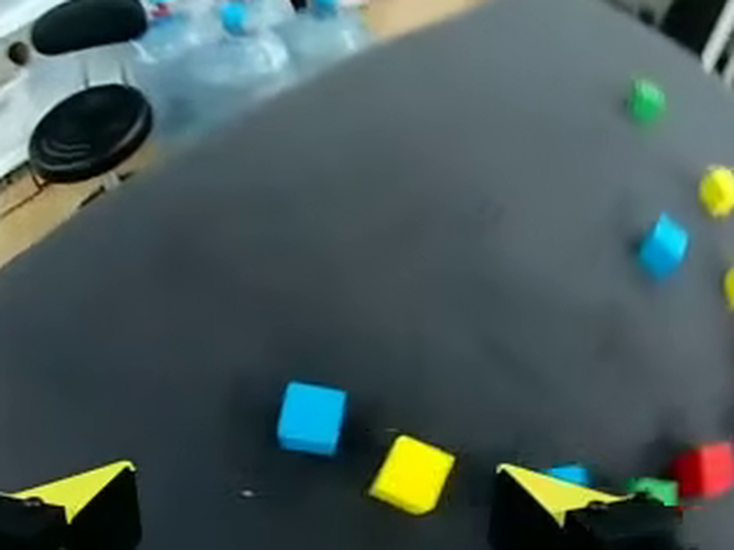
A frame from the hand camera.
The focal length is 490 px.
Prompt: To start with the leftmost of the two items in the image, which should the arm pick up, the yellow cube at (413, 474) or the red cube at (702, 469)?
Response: The yellow cube.

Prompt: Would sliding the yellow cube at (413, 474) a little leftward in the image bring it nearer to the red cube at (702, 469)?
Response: No.

